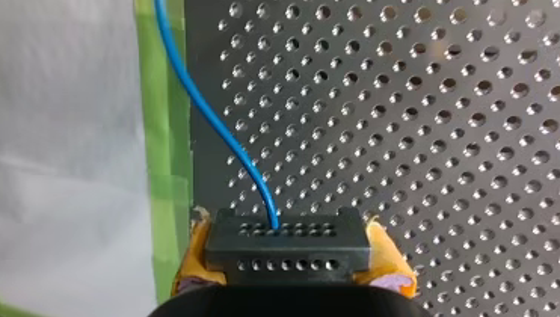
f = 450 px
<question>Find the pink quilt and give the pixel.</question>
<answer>Not in the image.</answer>
